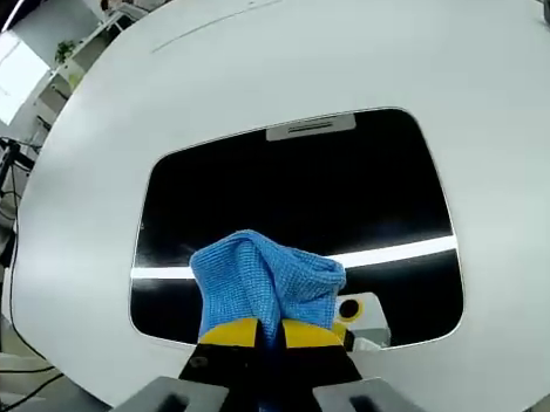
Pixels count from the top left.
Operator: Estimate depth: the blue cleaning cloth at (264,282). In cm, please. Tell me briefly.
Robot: About 10.7cm from the camera.
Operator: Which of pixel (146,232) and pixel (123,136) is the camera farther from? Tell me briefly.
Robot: The farther one is pixel (123,136).
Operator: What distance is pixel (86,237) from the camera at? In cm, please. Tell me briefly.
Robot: Pixel (86,237) sits about 21.4cm away.
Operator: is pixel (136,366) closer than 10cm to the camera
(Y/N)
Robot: N
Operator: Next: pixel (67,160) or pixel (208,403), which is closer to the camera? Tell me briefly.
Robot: Closer: pixel (208,403)
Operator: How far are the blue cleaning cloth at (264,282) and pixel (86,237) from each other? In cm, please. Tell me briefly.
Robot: 23.1cm
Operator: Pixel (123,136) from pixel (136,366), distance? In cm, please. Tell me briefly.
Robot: Close to 26.6cm.
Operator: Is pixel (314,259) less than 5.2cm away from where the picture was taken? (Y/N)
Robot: N
